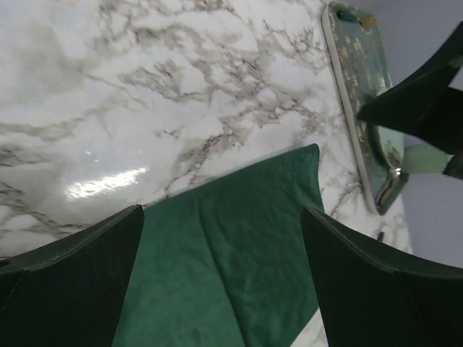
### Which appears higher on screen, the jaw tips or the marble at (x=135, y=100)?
The marble at (x=135, y=100)

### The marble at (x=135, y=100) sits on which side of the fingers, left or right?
Left

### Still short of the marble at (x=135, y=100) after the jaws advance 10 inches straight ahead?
No

